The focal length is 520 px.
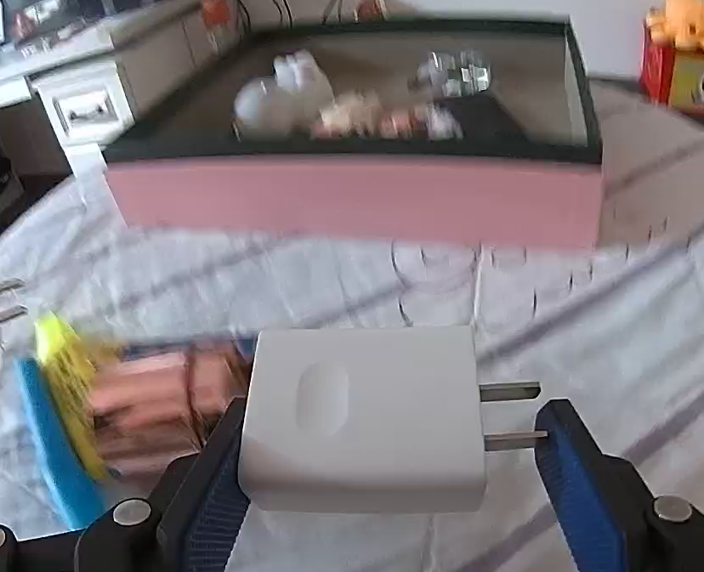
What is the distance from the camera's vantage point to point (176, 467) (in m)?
0.090

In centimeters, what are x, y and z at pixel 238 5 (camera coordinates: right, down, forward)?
(-33.6, -78.8, 131.1)

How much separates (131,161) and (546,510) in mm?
272

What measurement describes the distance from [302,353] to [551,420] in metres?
0.055

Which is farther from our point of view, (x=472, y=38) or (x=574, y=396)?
(x=472, y=38)

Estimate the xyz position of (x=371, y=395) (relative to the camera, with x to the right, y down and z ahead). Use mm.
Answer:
(4, 22, 105)

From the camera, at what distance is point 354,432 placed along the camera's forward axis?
3.94 inches

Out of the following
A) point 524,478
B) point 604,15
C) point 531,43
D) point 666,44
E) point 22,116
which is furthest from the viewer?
point 22,116

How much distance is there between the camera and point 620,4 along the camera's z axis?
3.377 feet

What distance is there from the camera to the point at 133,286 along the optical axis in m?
0.267

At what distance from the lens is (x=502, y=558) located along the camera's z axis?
0.449 feet

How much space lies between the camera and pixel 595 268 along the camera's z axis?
222mm

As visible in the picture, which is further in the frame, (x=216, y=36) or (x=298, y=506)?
(x=216, y=36)

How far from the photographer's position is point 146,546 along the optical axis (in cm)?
6.9

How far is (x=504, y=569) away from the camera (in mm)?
134

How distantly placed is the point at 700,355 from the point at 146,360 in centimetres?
21.0

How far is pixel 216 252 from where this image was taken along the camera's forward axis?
0.278 metres

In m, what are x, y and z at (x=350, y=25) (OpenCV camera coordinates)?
(-0.005, -0.224, 0.415)

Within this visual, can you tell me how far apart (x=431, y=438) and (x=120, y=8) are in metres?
1.328

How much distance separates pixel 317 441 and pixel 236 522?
2.3cm

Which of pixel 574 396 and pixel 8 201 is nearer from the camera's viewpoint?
pixel 574 396

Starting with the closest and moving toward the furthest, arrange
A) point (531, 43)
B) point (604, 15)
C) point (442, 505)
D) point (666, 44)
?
point (442, 505), point (531, 43), point (666, 44), point (604, 15)

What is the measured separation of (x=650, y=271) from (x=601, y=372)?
0.068 metres
